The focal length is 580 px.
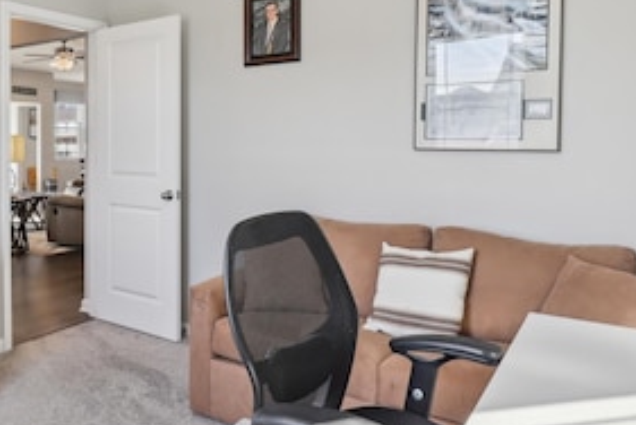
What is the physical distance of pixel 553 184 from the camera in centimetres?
292

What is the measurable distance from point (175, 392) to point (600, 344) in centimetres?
194

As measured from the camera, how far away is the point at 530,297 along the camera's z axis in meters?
2.73

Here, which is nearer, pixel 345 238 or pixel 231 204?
pixel 345 238

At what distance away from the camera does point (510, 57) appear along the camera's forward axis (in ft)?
9.48

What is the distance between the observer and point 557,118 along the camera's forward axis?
286 cm

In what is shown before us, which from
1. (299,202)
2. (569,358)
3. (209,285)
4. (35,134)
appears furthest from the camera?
(35,134)

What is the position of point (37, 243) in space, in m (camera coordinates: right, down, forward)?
(-3.44, 0.39, 6.57)

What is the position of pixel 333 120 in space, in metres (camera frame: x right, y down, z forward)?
(0.06, -0.52, 3.30)

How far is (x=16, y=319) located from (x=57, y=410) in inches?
58.3

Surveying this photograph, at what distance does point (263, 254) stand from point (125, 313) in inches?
104

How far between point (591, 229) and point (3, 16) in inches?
127

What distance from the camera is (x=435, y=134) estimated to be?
307 cm

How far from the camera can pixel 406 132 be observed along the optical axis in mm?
3148

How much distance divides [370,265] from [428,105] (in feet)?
2.79

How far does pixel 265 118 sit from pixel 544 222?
1.51 meters

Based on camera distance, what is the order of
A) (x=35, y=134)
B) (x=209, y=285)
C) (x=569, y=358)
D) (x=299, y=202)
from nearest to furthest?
(x=569, y=358)
(x=209, y=285)
(x=299, y=202)
(x=35, y=134)

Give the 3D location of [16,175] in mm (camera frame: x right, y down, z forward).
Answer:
(-4627, -547, 8075)

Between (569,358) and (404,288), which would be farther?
(404,288)

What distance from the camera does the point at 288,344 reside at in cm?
157

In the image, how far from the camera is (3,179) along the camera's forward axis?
314 cm

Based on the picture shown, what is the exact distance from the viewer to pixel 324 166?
3357mm

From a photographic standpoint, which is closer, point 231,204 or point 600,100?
point 600,100
